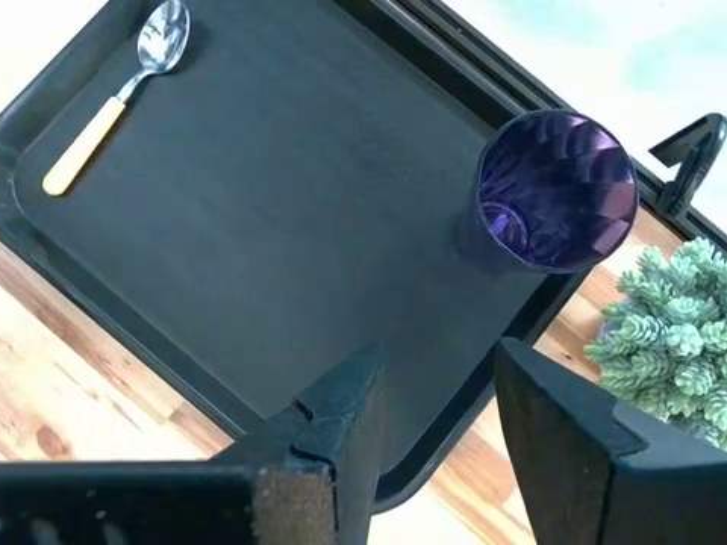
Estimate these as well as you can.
Question: What's the difference between how far the spot at (296, 247) is and how far the spot at (517, 261) is from the camera? Answer in m. Tell me briefly.
Answer: By about 0.164 meters.

Question: What's the z-distance of the spot at (250, 218) from the camera? Answer in m. Tell me briefly.
Answer: I'd estimate 0.428 meters.

Question: Give me the depth of the spot at (71, 108). Answer in m. Tell me briefly.
Answer: 0.442 meters or so.

Question: How far away does the spot at (168, 411) sit from the point where this was shot? Answer in m. Tell me briefly.
Answer: Approximately 0.418 meters.

Question: From this vantage point, how far off is the spot at (2, 356)? Answer in m. Tell me briefly.
Answer: Its depth is about 0.427 meters.

Question: The spot at (414, 397) is how far from the camera? Answer in m. Tell me briefly.
Answer: It's about 0.409 meters away.

